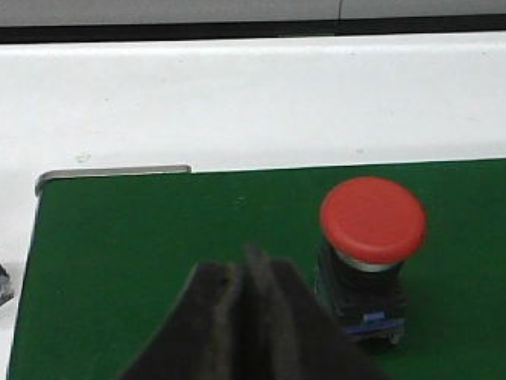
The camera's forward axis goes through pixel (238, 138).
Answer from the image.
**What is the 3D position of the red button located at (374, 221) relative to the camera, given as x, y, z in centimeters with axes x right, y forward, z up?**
(5.0, 27.5, -3.1)

